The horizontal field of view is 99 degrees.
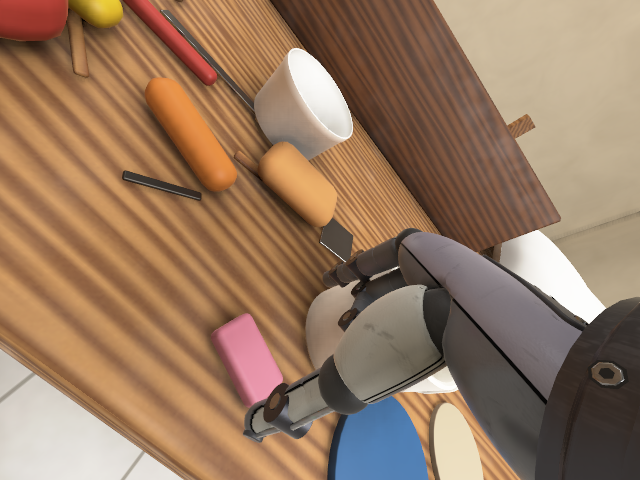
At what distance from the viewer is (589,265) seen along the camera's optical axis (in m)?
2.428

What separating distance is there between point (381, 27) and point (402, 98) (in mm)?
104

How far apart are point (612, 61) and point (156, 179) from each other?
10.703 ft

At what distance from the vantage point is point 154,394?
136mm

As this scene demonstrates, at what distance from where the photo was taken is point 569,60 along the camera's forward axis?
2142mm

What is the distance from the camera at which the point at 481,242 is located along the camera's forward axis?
21.07 inches

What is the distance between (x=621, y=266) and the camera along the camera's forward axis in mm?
2240

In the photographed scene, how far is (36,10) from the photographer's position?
5.53 inches

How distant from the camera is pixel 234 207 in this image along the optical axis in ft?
0.718

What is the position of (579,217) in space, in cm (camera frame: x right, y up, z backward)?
(257.0, 22.3, -270.4)

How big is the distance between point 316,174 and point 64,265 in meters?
0.196

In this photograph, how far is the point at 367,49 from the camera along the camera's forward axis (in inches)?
16.93

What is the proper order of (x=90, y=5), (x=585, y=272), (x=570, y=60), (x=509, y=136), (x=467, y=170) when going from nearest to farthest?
1. (x=90, y=5)
2. (x=509, y=136)
3. (x=467, y=170)
4. (x=570, y=60)
5. (x=585, y=272)

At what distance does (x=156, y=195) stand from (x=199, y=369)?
0.367ft

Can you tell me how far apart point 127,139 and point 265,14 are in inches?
14.23

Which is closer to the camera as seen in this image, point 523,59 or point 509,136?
point 509,136

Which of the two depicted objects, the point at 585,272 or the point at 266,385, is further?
the point at 585,272

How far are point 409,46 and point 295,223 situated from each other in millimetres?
349

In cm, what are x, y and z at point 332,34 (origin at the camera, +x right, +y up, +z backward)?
(2.0, 32.8, -43.6)

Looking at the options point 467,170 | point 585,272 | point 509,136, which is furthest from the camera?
point 585,272

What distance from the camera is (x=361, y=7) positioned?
1.327 feet

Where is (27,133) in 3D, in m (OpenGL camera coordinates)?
(-0.154, 0.056, -0.144)
